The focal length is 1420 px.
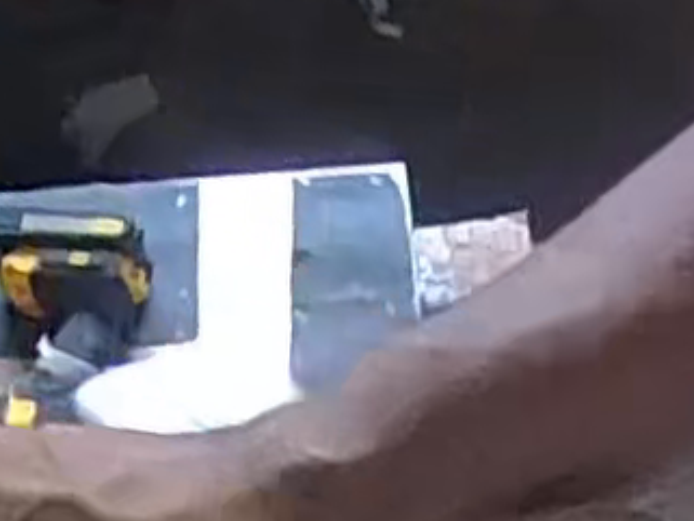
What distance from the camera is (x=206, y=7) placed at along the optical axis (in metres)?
1.761

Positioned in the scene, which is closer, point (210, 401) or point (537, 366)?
point (537, 366)

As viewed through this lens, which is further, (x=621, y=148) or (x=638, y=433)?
(x=621, y=148)

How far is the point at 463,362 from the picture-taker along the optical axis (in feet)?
1.100

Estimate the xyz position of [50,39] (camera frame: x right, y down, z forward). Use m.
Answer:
(-0.369, -0.275, 1.747)

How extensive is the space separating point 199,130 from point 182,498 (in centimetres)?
148.2

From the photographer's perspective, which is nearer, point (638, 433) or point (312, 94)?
point (638, 433)

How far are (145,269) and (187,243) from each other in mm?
47

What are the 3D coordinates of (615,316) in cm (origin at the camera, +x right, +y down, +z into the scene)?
(6.3, 1.3, 33.8)

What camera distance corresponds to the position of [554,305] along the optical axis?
342 mm

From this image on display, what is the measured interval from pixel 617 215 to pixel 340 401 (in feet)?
0.283

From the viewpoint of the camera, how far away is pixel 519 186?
182.4 cm

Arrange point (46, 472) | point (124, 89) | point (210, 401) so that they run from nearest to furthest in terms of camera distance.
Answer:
point (46, 472), point (210, 401), point (124, 89)

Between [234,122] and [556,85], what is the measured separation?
40.0cm

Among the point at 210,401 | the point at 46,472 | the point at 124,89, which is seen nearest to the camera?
the point at 46,472

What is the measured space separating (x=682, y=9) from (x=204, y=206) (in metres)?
0.883

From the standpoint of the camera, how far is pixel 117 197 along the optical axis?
3.315ft

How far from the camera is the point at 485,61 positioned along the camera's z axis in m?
1.740

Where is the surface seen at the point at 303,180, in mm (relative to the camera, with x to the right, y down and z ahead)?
(-31, -57, 1014)

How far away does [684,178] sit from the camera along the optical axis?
36.2 cm

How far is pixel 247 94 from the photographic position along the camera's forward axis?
1.768m

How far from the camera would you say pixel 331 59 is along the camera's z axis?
175.5 cm

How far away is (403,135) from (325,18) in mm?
174
